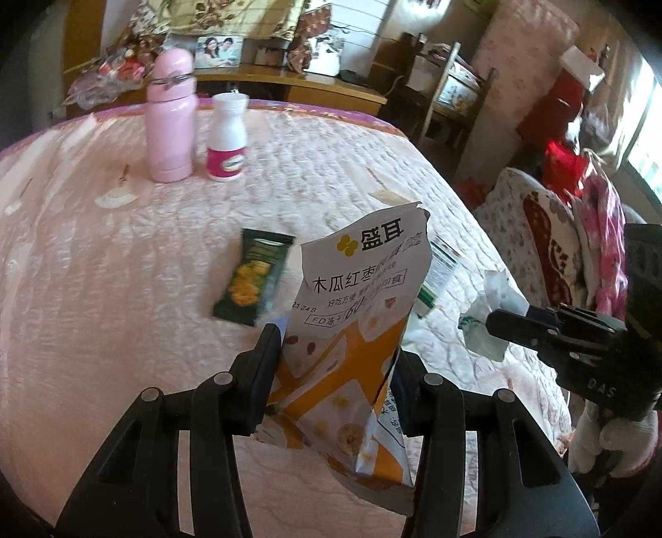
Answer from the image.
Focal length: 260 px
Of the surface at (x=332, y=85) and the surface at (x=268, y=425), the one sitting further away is the surface at (x=332, y=85).
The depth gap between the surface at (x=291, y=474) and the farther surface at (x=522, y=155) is 41 in.
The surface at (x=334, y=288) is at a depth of 4 in.
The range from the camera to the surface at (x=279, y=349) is 4 in.
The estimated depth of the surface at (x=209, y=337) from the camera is 7 in.
